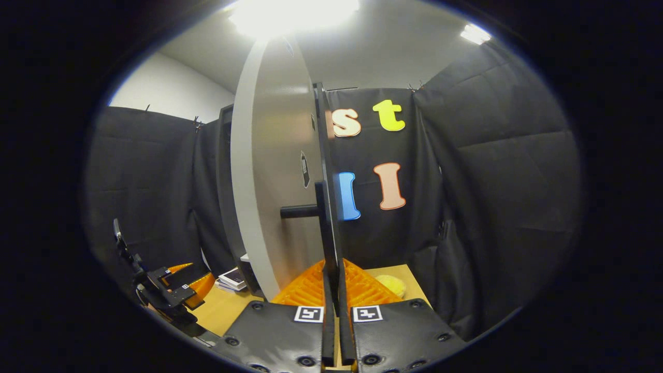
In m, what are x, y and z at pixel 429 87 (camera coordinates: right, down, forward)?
(0.648, -0.773, 0.747)

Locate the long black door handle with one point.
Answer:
[325,207]

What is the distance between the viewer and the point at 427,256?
82.6 cm

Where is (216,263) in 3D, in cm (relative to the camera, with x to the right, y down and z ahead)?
(-79.3, 57.1, 81.8)

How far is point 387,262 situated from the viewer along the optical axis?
901 mm

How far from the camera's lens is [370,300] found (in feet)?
0.25

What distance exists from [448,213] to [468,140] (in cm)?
49.0

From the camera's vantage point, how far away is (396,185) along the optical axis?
93.1 cm

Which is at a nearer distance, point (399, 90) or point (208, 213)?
point (208, 213)

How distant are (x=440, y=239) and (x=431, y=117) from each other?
0.86 m

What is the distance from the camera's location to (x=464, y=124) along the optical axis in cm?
54.6

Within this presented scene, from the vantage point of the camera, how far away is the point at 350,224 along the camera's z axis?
0.92 m

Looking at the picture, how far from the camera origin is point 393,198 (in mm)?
927

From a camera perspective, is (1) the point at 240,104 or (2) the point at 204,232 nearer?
(1) the point at 240,104

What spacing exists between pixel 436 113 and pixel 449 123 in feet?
0.47

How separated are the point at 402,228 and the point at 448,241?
1.035 feet

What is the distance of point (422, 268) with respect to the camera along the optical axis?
0.81 metres

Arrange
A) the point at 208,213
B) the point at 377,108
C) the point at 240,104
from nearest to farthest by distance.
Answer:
the point at 240,104, the point at 208,213, the point at 377,108
